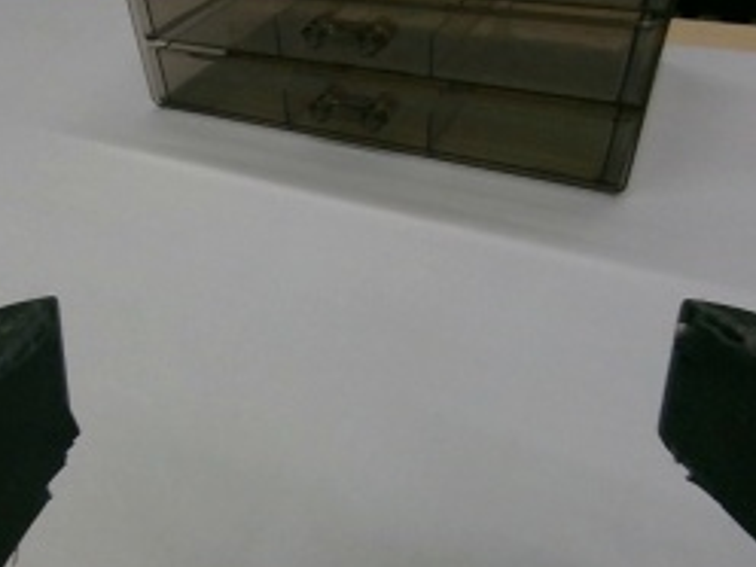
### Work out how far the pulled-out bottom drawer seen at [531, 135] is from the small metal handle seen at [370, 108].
7cm

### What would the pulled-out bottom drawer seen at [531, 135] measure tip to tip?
22cm

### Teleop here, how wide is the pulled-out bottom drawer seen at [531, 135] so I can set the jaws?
3cm

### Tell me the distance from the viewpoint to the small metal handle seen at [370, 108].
29cm

